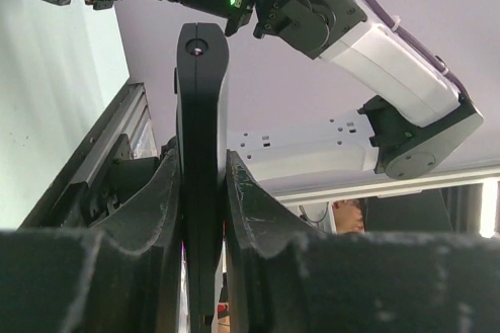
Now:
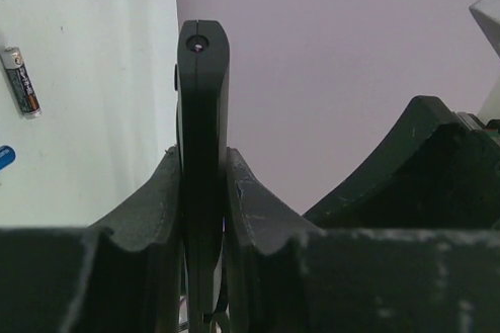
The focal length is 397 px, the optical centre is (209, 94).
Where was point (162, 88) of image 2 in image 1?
[95, 24]
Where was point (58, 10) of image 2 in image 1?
out of view
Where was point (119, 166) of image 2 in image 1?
[56, 88]
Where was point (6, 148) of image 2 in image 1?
out of view
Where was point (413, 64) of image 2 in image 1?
out of view
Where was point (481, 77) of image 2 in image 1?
out of view
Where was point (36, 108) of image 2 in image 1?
out of view
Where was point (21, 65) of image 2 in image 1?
out of view
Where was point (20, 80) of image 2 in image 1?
out of view
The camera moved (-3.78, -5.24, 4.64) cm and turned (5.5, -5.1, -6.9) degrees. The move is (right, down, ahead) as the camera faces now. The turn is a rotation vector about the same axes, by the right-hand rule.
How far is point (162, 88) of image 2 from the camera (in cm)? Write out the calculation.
Same point in image 1: (95, 24)
Lens distortion: small
With the camera's turn undone = (95, 24) rotated by (-5.5, 5.1, 6.9) degrees = (140, 53)
Disparity in y = 53 - 88 = -35 px
Pixels from centre = 53 - 94 = -41 px
Depth = (focal length · move down - pixels from centre · move ahead) / disparity = (397 · (-5.24) - (-41) · 4.64) / (-35) = (-2080.28 - (-190.24)) / (-35) = -1890.04 / (-35) = 54.0 cm
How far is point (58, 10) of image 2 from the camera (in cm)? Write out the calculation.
Same point in image 1: out of view, so can't triangulate
Depth by eye ≈ 27.3 cm
